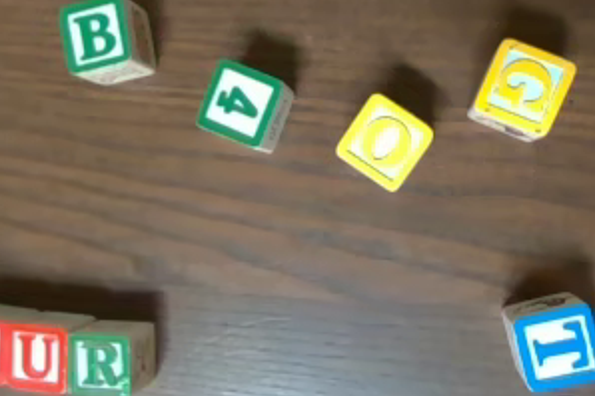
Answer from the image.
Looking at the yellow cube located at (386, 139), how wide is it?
30 millimeters

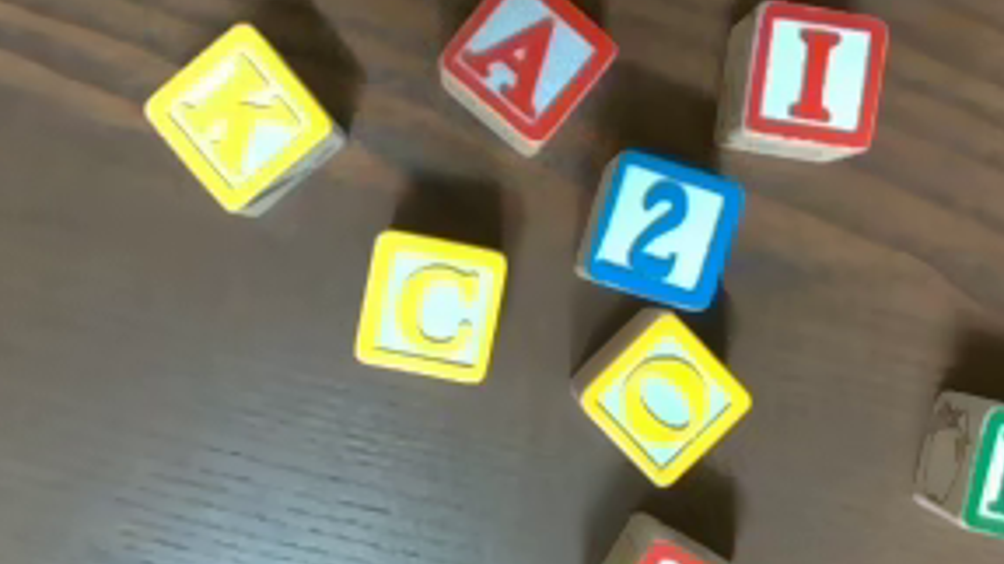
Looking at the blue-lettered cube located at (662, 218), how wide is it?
31 millimeters

